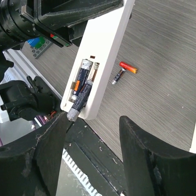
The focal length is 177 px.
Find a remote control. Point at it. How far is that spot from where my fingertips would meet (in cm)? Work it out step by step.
Where the fingertips would meet: at (92, 118), depth ≈ 14.9 cm
Remote control: at (105, 49), depth ≈ 16.7 cm
Ahead = object depth - fingertip depth = 16.7 - 14.9 = 1.8 cm
Right of the fingertips ≈ 1.2 cm
Down from the fingertips ≈ -6.3 cm
Straight-line distance = √(ahead² + right² + down²) = √(1.8² + 1.2² + (-6.3)²) = 6.7 cm
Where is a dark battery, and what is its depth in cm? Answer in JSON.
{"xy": [118, 77], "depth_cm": 39.2}
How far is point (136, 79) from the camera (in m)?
0.376
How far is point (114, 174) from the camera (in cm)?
39.9
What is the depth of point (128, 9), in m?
0.168
